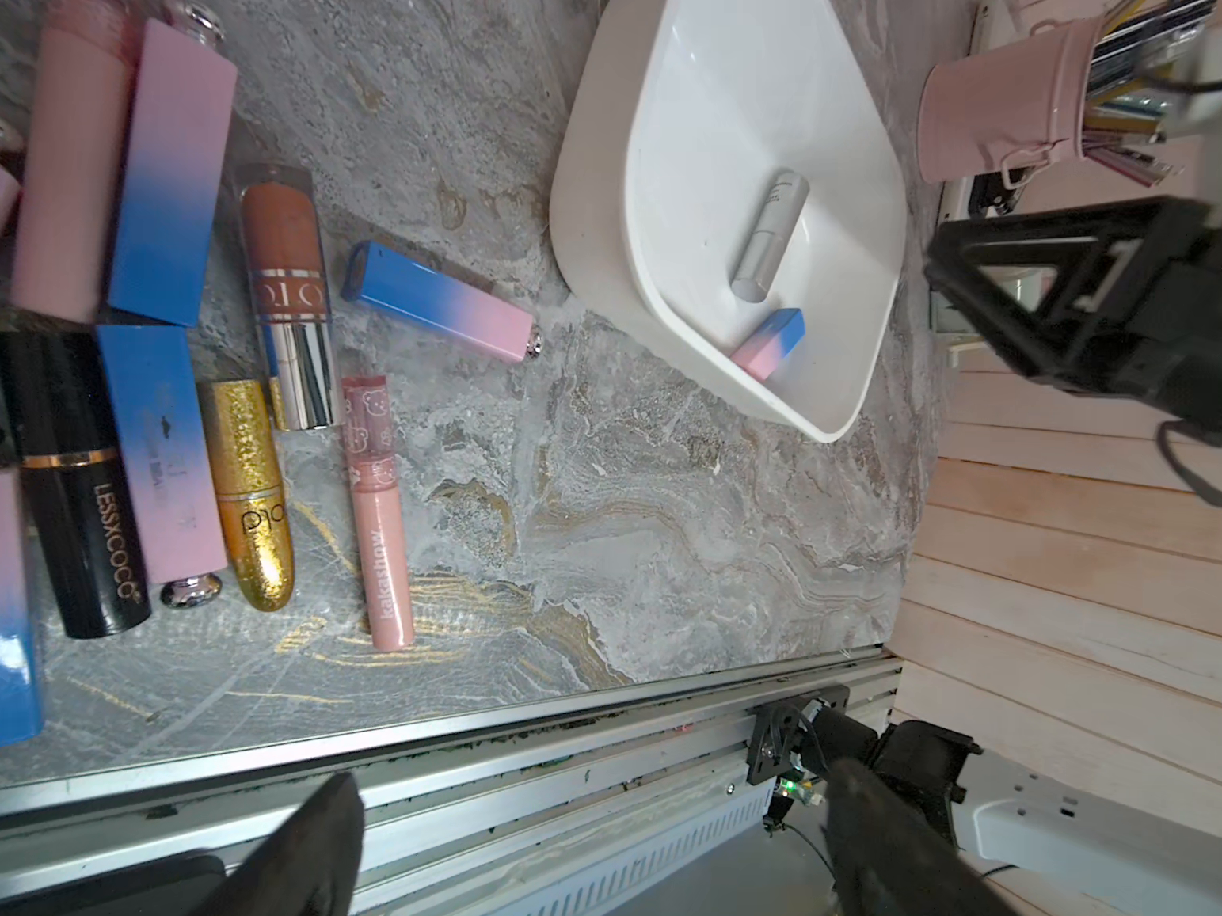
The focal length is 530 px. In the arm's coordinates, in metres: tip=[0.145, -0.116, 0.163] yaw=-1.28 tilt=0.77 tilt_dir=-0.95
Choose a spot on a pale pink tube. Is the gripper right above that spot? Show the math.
Pale pink tube: pixel (369, 420)
Spot straight below the gripper: (327, 554)
Error right in the image ≈ 0.015 m
Error up in the image ≈ 0.049 m
Image right, in the arm's axes = (cos(yaw), sin(yaw)) = (cos(-1.28), sin(-1.28)) = (0.287, -0.958)
Image up, in the arm's axes = (-sin(yaw), cos(yaw)) = (0.958, 0.287)
Move = error right × image right + error up × image up = 0.015 × (0.287, -0.958) + 0.049 × (0.958, 0.287) = (0.051, 0.000) m
Target = tip + move = (0.145, -0.116) + (0.051, 0.000) = (0.196, -0.116) m
Distance to move = √(0.051² + 0.000²) = 0.051 m
Lined up (within 0.02 m)? 0.051 ≥ 0.02, so no
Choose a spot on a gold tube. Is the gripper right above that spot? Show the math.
Gold tube: pixel (237, 427)
Spot straight below the gripper: (327, 554)
Error right in the image ≈ -0.026 m
Error up in the image ≈ 0.050 m
Image right, in the arm's axes = (cos(yaw), sin(yaw)) = (cos(-1.28), sin(-1.28)) = (0.287, -0.958)
Image up, in the arm's axes = (-sin(yaw), cos(yaw)) = (0.958, 0.287)
Move = error right × image right + error up × image up = -0.026 × (0.287, -0.958) + 0.050 × (0.958, 0.287) = (0.040, 0.039) m
Target = tip + move = (0.145, -0.116) + (0.040, 0.039) = (0.185, -0.077) m
Distance to move = √(0.040² + 0.039²) = 0.056 m
Lined up (within 0.02 m)? 0.056 ≥ 0.02, so no
